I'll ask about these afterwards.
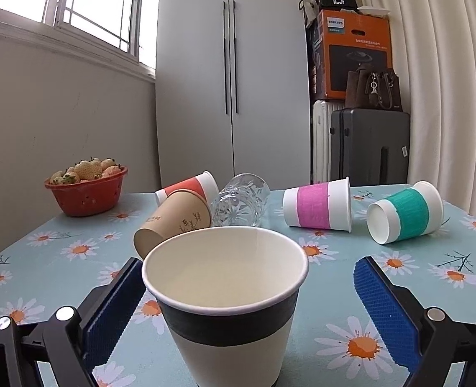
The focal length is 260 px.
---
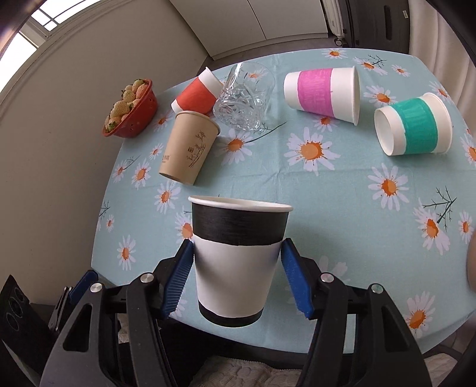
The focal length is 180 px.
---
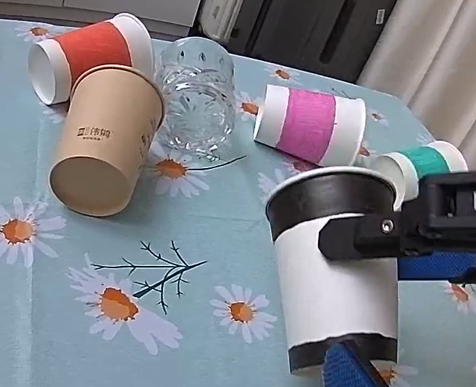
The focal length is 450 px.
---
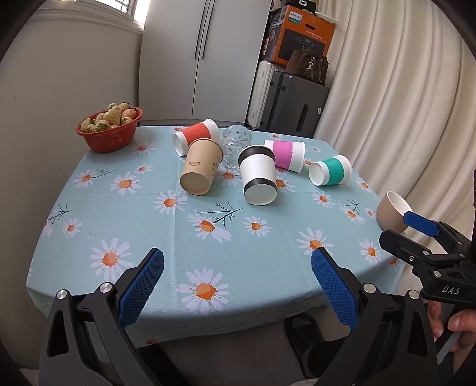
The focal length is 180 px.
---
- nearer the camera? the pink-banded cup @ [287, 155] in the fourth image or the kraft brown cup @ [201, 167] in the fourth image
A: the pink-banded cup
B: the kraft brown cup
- B
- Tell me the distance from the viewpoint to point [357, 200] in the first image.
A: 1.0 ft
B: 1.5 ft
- B
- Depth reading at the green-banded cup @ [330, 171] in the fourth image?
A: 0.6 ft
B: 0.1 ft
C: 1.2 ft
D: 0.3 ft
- C
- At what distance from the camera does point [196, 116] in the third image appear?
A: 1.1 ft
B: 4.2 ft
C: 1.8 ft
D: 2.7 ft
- A
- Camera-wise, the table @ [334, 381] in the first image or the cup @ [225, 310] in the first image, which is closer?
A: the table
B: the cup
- B
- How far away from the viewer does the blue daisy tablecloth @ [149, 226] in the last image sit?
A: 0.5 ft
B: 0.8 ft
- B
